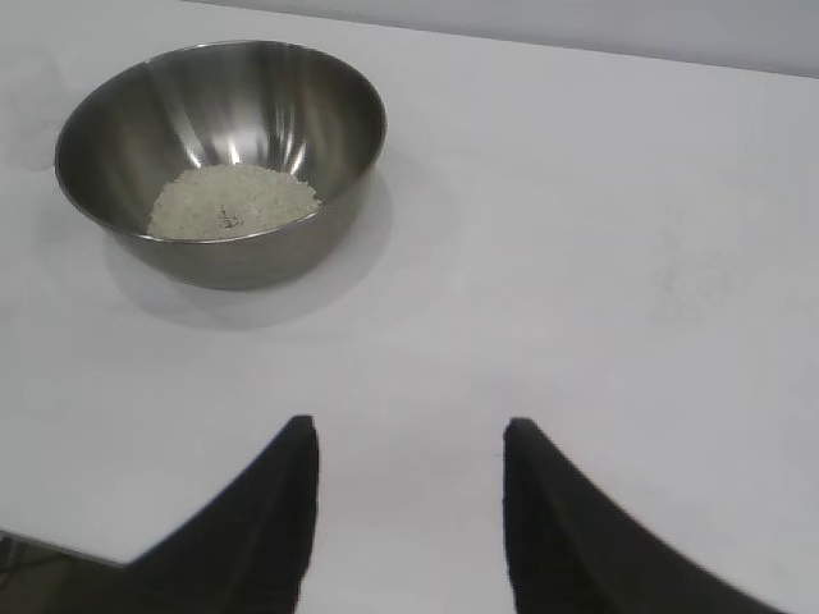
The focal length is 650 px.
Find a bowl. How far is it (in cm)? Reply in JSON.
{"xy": [286, 108], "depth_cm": 39.8}
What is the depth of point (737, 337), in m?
0.32
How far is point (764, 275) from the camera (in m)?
0.34
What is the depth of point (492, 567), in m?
0.25
